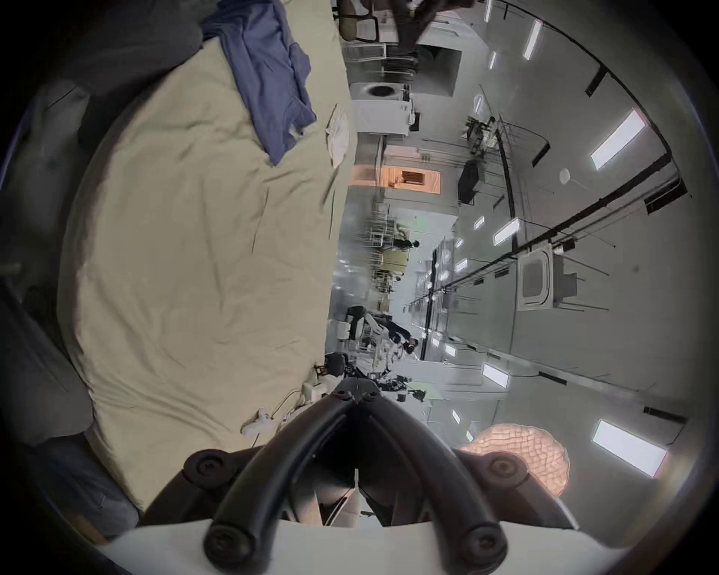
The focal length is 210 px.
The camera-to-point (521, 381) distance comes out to 15.3 feet.
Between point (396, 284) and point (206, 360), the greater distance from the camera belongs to point (396, 284).
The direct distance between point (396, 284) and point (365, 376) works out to 18.3 feet.
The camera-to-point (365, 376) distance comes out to 9.2 feet.
